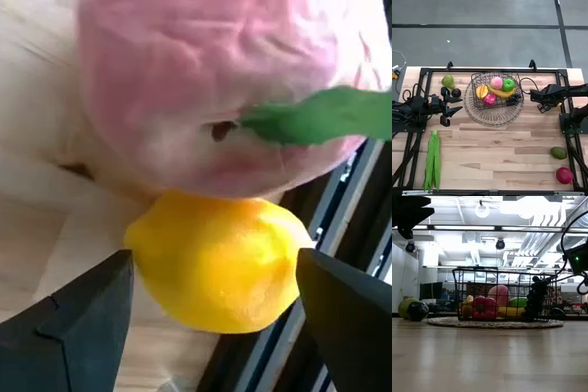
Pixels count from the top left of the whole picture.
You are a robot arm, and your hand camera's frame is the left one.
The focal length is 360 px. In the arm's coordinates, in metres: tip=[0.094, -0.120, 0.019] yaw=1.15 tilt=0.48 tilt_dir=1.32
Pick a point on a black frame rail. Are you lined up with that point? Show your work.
Black frame rail: at (347, 233)
Where the gripper would land: (221, 262)
Gap right in the image: about 0.090 m
Gap up in the image: about -0.016 m, after correcting for the viewing angle (in raw pixels, the point is above the landing spot)
Image right, in the arm's axes = (cos(yaw), sin(yaw)) = (cos(1.15), sin(1.15)) = (0.408, 0.913)
Image up, in the arm's axes = (-sin(yaw), cos(yaw)) = (-0.913, 0.408)
Move = gap right * image right + gap up * image up = 0.090 * (0.408, 0.913) + (-0.016) * (-0.913, 0.408) = (0.051, 0.076) m
New position = tip + move = (0.094, -0.120) + (0.051, 0.076) = (0.145, -0.044) m
Length of the move = sqrt(0.051^2 + 0.076^2) = 0.092 m
Lined up (within 0.02 m)? 0.092 >= 0.02, so no
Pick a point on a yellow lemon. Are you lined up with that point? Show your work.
Yellow lemon: at (216, 273)
Where the gripper would land: (221, 262)
Gap right in the image: about -0.006 m
Gap up in the image: about 0.001 m
Image right, in the arm's axes = (cos(yaw), sin(yaw)) = (cos(1.15), sin(1.15)) = (0.408, 0.913)
Image up, in the arm's axes = (-sin(yaw), cos(yaw)) = (-0.913, 0.408)
Move = gap right * image right + gap up * image up = -0.006 * (0.408, 0.913) + 0.001 * (-0.913, 0.408) = (-0.003, -0.005) m
New position = tip + move = (0.094, -0.120) + (-0.003, -0.005) = (0.091, -0.125) m
Length of the move = sqrt((-0.003)^2 + (-0.005)^2) = 0.006 m
Lined up (within 0.02 m)? 0.006 < 0.02, so yes
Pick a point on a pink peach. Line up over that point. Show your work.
Pink peach: at (226, 95)
Where the gripper would land: (221, 262)
Gap right in the image: about -0.014 m
Gap up in the image: about 0.048 m
Image right, in the arm's axes = (cos(yaw), sin(yaw)) = (cos(1.15), sin(1.15)) = (0.408, 0.913)
Image up, in the arm's axes = (-sin(yaw), cos(yaw)) = (-0.913, 0.408)
Move = gap right * image right + gap up * image up = -0.014 * (0.408, 0.913) + 0.048 * (-0.913, 0.408) = (-0.050, 0.007) m
New position = tip + move = (0.094, -0.120) + (-0.050, 0.007) = (0.044, -0.113) m
Length of the move = sqrt((-0.050)^2 + 0.007^2) = 0.050 m
Lined up before moving (within 0.02 m)? 0.050 >= 0.02, so no
